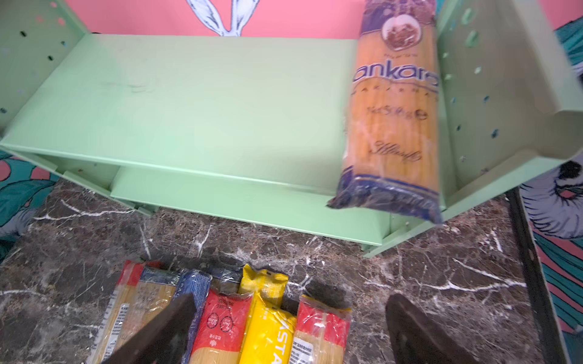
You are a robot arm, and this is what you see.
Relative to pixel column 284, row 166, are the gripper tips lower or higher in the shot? Lower.
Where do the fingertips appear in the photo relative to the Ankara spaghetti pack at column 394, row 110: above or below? Below.
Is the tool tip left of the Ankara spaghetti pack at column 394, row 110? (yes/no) Yes.
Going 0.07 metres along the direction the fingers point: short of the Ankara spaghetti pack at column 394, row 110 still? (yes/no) Yes.
